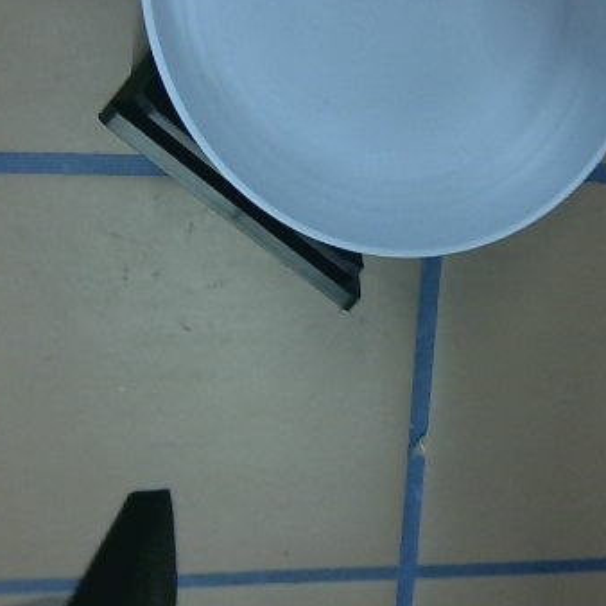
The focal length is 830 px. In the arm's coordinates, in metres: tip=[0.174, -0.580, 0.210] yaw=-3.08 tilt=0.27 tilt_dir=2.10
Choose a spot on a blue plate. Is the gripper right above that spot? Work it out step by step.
Blue plate: at (395, 9)
Where the gripper would land: (331, 202)
Offset right in the image ≈ 0.030 m
Offset up in the image ≈ 0.070 m
Image right, in the arm's axes = (cos(yaw), sin(yaw)) = (cos(-3.08), sin(-3.08)) = (-0.998, -0.062)
Image up, in the arm's axes = (-sin(yaw), cos(yaw)) = (0.062, -0.998)
Move = offset right · image right + offset up · image up = 0.030 · (-0.998, -0.062) + 0.070 · (0.062, -0.998) = (-0.026, -0.072) m
Goal = tip + move = (0.174, -0.580) + (-0.026, -0.072) = (0.148, -0.652) m
Length of the move = √((-0.026)² + (-0.072)²) = 0.077 m
Lined up (within 0.02 m)? 0.077 ≥ 0.02, so no
